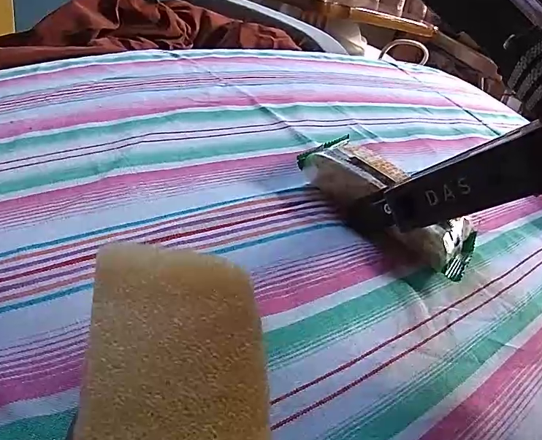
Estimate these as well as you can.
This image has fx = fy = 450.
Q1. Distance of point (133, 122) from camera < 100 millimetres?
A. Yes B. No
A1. B

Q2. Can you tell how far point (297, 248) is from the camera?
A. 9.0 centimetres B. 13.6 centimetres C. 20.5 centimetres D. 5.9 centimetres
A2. C

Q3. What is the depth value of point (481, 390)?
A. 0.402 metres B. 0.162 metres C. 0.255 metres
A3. B

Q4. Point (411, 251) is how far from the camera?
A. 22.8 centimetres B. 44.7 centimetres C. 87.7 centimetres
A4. A

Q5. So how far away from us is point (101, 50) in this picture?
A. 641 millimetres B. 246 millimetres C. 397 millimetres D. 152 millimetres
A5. C

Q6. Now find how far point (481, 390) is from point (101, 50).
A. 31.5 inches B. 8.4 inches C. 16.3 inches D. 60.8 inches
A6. C

